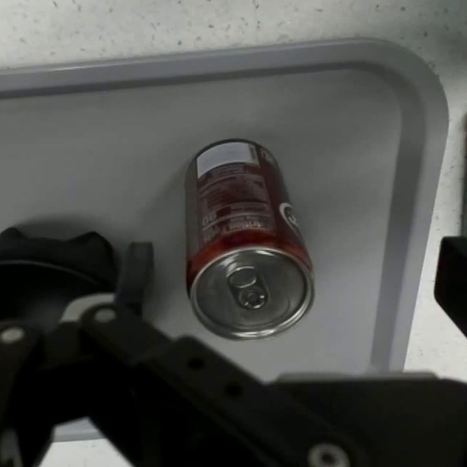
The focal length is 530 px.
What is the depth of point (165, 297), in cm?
36.5
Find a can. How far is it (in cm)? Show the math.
Pixel: (247, 235)
Endpoints: (186, 240), (302, 238)
Span in the image = sqrt((302 - 186)^2 + (240 - 238)^2) = 116 px
True span: about 5.3 cm
Depth = focal length * true span / span in the image = 530 * 5.3 / 116 = 24.2 cm
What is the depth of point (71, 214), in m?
0.327
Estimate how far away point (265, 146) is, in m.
0.307
